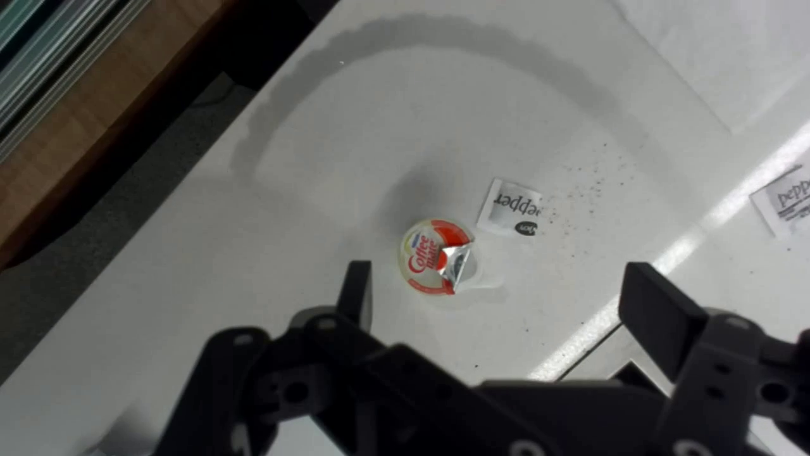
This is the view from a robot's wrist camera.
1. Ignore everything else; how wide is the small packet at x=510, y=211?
2.8 cm
